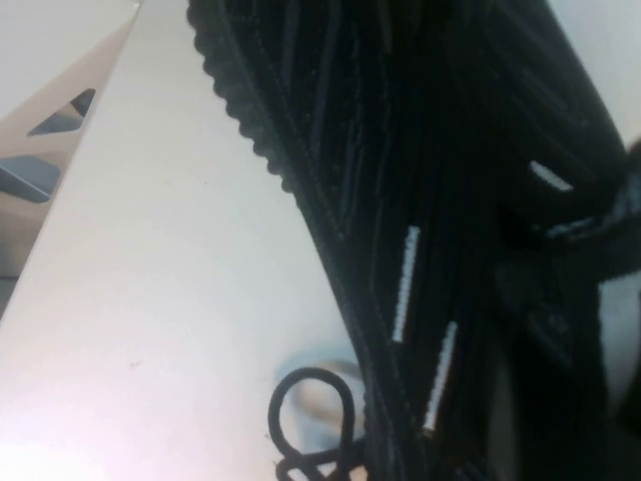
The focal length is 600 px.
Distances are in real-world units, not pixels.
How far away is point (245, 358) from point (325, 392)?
0.035 metres

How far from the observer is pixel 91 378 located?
10.14 inches

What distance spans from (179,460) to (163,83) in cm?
16.9

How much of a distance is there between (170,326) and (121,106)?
0.110 metres

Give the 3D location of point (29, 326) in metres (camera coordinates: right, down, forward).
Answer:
(-0.125, 0.035, 0.269)

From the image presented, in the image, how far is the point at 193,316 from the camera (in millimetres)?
252

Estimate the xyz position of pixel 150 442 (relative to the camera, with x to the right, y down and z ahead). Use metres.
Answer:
(-0.065, 0.079, 0.246)

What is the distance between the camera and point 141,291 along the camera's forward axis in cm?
26.0

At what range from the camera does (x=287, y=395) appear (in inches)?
9.40

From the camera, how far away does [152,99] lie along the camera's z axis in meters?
0.284

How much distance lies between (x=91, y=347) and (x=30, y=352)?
0.029 m

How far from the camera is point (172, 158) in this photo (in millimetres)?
273

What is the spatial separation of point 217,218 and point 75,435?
10.8 centimetres

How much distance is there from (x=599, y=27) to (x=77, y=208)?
23.9 cm

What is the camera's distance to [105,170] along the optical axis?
28.0 cm

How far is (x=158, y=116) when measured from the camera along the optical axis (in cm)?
28.1

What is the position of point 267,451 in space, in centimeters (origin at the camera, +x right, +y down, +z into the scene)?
(-1.7, 7.9, 23.5)

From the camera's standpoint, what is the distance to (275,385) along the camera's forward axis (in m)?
0.239
